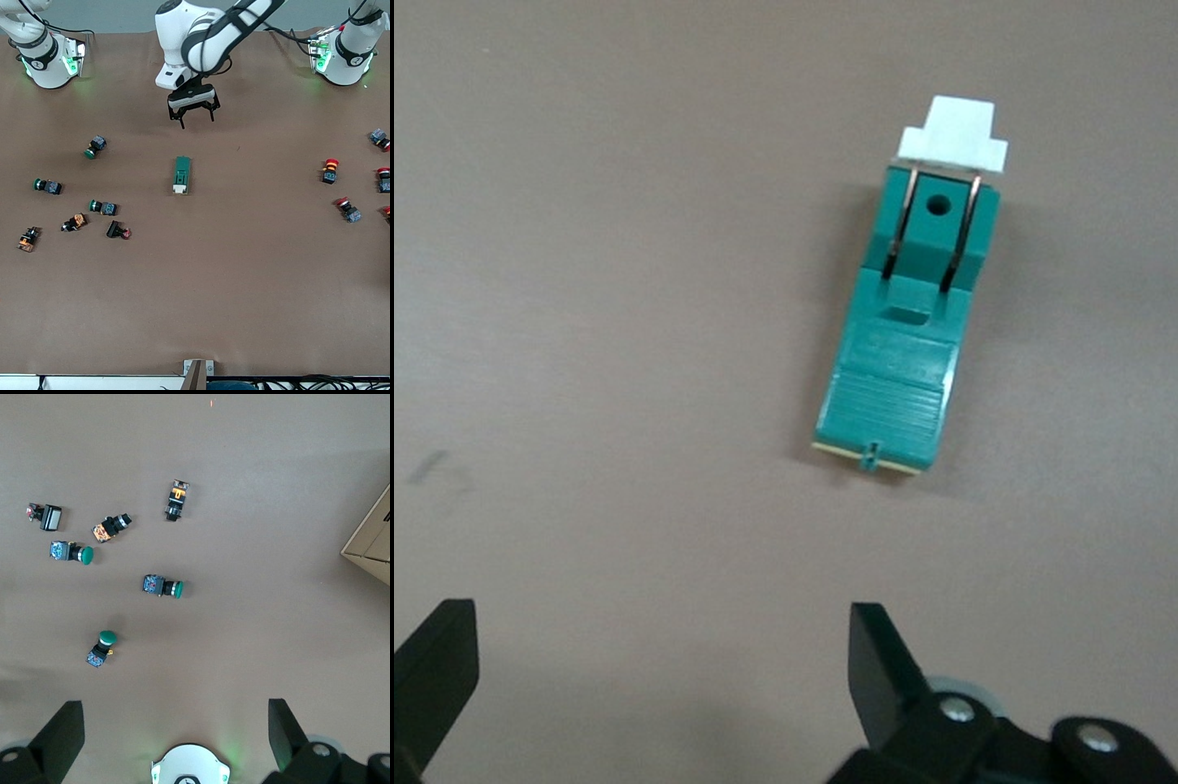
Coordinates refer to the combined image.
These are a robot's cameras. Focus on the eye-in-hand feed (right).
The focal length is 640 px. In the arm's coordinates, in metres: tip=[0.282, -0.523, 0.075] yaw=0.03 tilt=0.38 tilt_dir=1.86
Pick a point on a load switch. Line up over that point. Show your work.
Load switch: pixel (910, 350)
Going straight down, the gripper lands at: (701, 618)
Gap right in the image ≈ 0.084 m
Gap up in the image ≈ 0.095 m
Image right, in the arm's axes = (cos(yaw), sin(yaw)) = (cos(0.03), sin(0.03)) = (1.000, 0.030)
Image up, in the arm's axes = (-sin(yaw), cos(yaw)) = (-0.030, 1.000)
Move = gap right * image right + gap up * image up = 0.084 * (1.000, 0.030) + 0.095 * (-0.030, 1.000) = (0.081, 0.098) m
New position = tip + move = (0.282, -0.523) + (0.081, 0.098) = (0.363, -0.425) m
Distance to move = sqrt(0.081^2 + 0.098^2) = 0.127 m
Lined up already (within 0.02 m)? 0.127 >= 0.02, so no
